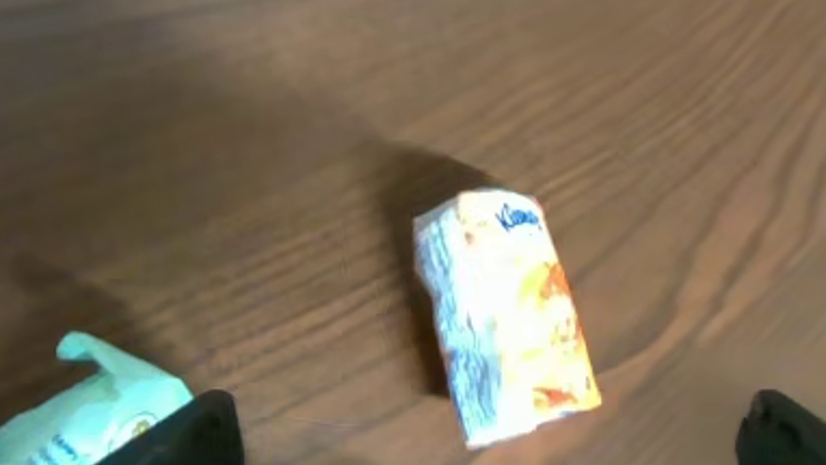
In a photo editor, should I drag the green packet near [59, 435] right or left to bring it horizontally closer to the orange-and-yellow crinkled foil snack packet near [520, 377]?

right

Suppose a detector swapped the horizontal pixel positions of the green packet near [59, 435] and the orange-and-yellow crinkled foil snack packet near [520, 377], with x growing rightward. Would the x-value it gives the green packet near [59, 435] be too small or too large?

too large

